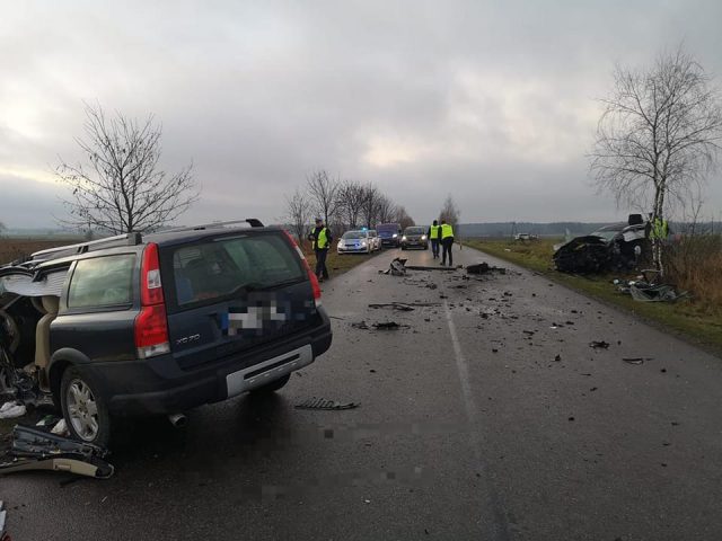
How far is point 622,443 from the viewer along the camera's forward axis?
12.1 ft

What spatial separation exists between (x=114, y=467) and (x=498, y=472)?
2.77m

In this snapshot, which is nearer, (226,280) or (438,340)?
(226,280)

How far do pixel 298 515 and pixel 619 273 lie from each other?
15525 millimetres

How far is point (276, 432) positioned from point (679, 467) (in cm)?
299

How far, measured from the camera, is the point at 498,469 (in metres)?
3.30

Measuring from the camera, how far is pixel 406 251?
35250 mm

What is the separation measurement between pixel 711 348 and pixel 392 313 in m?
5.21

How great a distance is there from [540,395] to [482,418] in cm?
94

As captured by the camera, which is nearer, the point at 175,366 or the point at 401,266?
the point at 175,366

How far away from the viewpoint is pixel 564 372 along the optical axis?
5574 mm

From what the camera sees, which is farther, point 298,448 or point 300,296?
point 300,296

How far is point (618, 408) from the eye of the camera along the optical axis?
4.43 m

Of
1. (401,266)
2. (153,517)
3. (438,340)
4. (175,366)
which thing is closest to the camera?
(153,517)

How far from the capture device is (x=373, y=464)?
11.2ft

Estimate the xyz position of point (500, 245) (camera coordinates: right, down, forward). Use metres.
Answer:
(15.34, -2.80, 52.47)

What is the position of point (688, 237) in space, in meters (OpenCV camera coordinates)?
(9.04, -0.92, 13.14)

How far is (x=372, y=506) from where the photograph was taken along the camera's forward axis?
114 inches

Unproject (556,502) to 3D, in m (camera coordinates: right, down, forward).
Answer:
(1.19, 1.41, 2.90)

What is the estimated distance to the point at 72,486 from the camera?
3291mm

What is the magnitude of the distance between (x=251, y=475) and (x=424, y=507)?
1.23m

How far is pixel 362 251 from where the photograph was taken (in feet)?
101

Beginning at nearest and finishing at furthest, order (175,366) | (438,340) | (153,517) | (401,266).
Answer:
(153,517) → (175,366) → (438,340) → (401,266)
